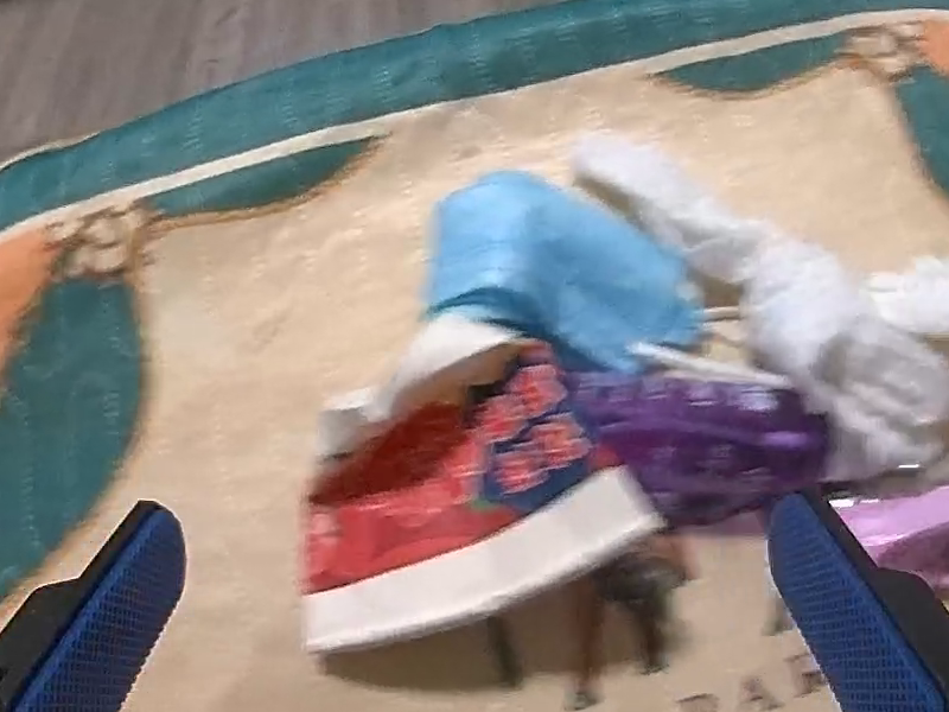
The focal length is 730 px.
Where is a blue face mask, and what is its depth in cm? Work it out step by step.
Pixel: (540, 265)
Endpoints: (430, 231), (703, 317)
Span in the image = √((703 - 430)² + (317 - 231)²) = 286 px
Real span ≈ 8.8 cm
Depth = focal length × real span / span in the image = 730 × 8.8 / 286 = 22.5 cm
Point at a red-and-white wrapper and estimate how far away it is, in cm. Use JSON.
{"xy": [457, 526], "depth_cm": 17.7}
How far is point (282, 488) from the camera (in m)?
0.21
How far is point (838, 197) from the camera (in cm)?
24.5
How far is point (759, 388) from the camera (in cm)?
18.7
